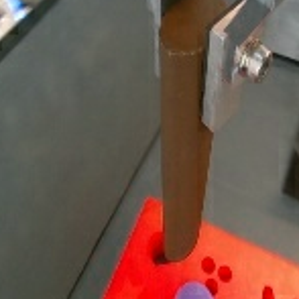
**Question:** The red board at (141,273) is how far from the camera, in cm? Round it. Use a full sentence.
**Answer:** From the viewpoint of this photo, the red board at (141,273) is 37 cm away.

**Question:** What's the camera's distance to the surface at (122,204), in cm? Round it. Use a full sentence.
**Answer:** From the lens, the surface at (122,204) is about 47 cm away.

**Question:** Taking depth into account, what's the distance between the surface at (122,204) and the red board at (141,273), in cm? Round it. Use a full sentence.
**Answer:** The straight-line distance between the surface at (122,204) and the red board at (141,273) is 12 cm.

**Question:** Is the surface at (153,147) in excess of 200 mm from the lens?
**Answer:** yes

